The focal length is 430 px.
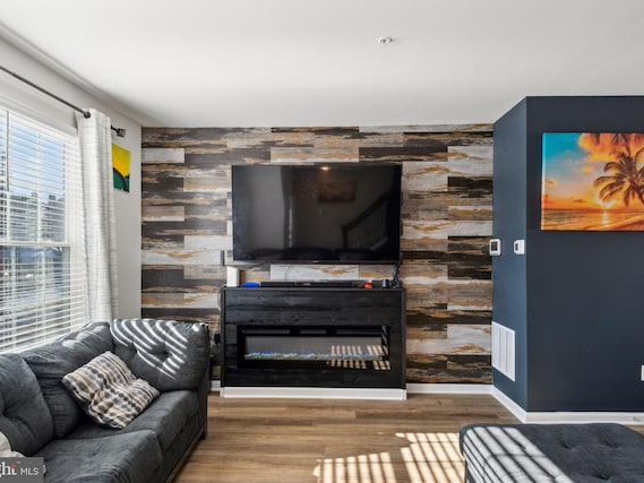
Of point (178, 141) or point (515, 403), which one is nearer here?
point (515, 403)

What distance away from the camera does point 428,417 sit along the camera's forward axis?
3.62m

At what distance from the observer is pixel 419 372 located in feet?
14.1

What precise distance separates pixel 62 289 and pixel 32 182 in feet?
2.68

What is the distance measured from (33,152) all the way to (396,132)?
3.09 m

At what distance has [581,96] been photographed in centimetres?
353

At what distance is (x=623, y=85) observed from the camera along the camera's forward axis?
3.28 m

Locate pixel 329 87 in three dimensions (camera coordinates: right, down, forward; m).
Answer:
(0.06, -1.20, 3.38)

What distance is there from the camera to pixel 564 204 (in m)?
3.42

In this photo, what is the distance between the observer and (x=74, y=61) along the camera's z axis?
296 centimetres

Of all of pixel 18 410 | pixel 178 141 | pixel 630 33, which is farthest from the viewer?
pixel 178 141

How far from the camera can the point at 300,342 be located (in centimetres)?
420

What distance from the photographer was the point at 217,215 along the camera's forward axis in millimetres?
4466

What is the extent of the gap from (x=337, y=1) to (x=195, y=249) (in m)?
2.97

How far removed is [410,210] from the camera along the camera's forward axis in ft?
14.3

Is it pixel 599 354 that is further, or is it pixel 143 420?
pixel 599 354

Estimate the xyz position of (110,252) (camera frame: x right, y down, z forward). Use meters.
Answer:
(-1.70, 0.09, 3.52)

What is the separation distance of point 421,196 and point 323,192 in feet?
3.28

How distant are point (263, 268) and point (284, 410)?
4.52 ft

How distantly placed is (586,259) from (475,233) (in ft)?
3.43

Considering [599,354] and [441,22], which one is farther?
[599,354]

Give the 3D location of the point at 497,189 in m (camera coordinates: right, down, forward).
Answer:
(1.69, -0.50, 4.17)

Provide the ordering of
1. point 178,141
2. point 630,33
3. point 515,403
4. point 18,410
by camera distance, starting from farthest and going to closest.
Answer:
1. point 178,141
2. point 515,403
3. point 630,33
4. point 18,410
